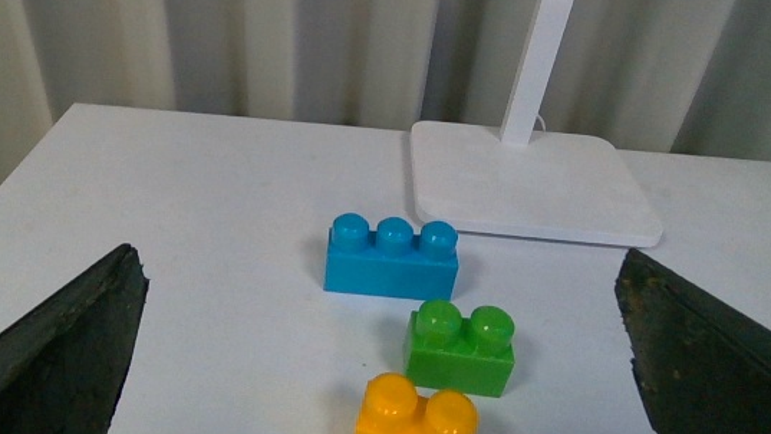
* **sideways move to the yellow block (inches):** 1.6 to the right
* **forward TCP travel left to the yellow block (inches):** 4.3
